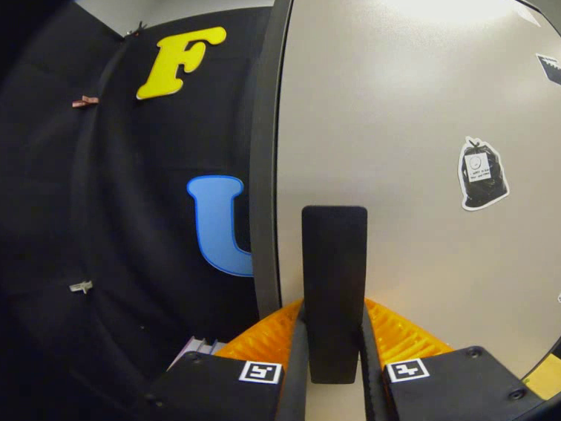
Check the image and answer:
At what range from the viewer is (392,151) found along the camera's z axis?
0.449ft

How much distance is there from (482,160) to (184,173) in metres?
0.743

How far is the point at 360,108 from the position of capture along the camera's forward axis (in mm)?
137

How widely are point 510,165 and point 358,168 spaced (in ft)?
0.416

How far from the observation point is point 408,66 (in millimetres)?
128

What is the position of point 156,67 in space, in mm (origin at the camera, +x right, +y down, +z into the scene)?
(-509, -578, 669)

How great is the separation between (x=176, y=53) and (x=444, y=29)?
894 millimetres

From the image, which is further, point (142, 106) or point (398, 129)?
point (142, 106)

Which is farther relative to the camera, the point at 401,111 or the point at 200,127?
the point at 200,127

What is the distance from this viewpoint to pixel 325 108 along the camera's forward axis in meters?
0.141

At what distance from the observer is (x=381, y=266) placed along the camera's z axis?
0.144 m

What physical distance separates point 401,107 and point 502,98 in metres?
0.101

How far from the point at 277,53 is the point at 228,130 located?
575 millimetres

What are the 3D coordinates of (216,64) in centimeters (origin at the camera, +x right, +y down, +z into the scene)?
(-24.6, -53.9, 65.3)

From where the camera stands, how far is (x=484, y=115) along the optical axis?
0.120 metres

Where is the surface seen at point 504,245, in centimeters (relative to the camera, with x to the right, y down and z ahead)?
(16.7, 3.5, 12.5)

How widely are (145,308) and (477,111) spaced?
3.389ft

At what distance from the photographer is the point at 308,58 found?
0.458ft

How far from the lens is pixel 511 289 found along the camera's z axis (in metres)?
0.126

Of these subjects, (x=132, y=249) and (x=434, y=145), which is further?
(x=132, y=249)

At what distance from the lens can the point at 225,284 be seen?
715 mm
